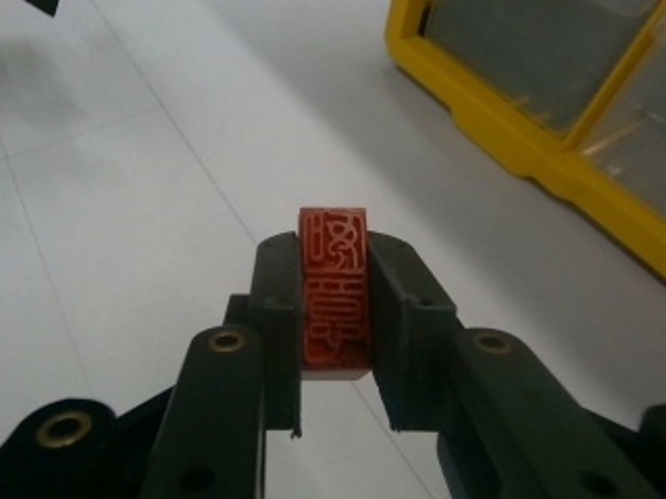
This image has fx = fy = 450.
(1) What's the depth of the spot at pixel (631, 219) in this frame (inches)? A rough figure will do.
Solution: About 9 inches.
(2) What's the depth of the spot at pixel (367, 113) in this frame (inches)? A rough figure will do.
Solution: About 11 inches.
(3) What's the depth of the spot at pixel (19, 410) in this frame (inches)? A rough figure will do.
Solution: About 6 inches.
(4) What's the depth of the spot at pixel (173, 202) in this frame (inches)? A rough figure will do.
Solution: About 9 inches.
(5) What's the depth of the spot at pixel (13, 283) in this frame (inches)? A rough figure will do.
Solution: About 8 inches.
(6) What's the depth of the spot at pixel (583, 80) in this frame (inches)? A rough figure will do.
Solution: About 9 inches.
